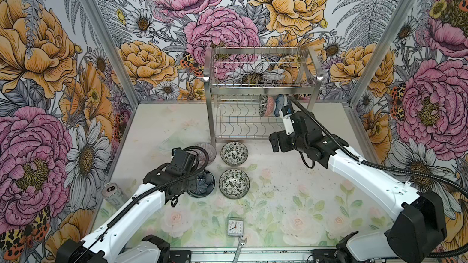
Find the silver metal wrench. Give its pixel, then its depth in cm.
(241, 243), 79.0 cm
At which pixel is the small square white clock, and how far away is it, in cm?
(235, 224), 81.3 cm
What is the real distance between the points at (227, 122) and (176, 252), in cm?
56.8
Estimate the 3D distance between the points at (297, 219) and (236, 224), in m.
0.230
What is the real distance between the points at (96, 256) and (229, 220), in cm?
49.4
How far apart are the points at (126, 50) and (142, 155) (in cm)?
47.6
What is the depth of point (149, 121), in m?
1.135
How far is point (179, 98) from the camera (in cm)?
125.6
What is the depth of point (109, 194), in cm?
75.3
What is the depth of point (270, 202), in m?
0.888
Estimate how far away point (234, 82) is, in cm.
117.0
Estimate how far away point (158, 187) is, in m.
0.538
